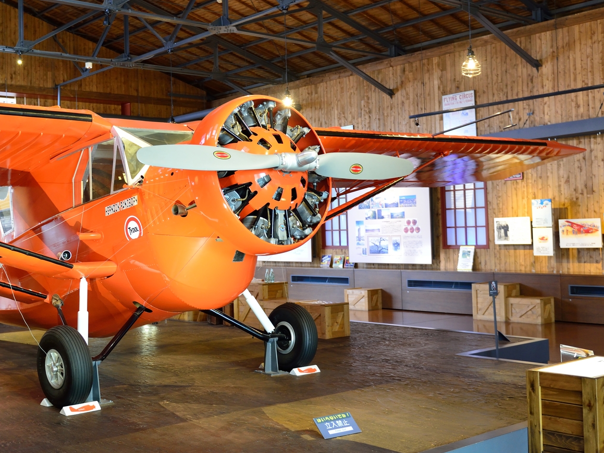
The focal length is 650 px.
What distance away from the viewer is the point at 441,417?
4944 mm

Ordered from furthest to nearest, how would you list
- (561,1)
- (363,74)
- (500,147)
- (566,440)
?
(363,74) > (561,1) > (500,147) > (566,440)

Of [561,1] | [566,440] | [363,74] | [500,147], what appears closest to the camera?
[566,440]

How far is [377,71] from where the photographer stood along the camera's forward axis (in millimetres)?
16731

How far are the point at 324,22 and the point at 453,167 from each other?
26.7 feet

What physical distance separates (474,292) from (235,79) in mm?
8934

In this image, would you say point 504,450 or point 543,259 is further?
point 543,259

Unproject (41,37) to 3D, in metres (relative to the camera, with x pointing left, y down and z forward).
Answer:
(6.78, -4.92, 15.99)

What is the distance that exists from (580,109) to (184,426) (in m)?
11.1

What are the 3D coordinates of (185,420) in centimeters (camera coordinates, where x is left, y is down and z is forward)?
(88, 145, 482)

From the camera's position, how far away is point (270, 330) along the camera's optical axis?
6707mm

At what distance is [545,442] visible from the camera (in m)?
4.46

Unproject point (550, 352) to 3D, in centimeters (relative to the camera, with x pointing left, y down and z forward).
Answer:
(-334, 171, 941)

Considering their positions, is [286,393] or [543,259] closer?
[286,393]

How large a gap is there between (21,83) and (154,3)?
466 centimetres

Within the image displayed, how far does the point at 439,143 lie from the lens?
7.35 m

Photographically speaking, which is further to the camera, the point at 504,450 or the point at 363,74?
the point at 363,74

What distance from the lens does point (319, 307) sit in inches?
354

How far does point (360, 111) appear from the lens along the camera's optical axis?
17.0 m

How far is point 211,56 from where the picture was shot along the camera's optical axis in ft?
60.0

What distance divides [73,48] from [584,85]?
44.0 feet

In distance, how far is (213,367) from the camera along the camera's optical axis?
6.88 m

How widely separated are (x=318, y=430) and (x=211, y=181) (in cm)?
187
